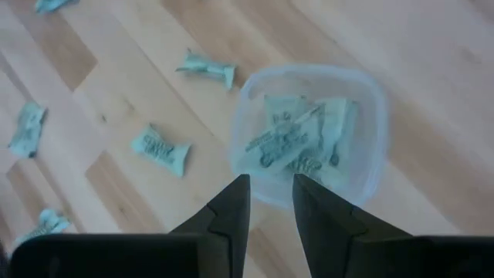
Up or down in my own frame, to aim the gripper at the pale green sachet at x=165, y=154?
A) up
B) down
B
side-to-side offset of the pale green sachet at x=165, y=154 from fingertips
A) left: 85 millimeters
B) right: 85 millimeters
A
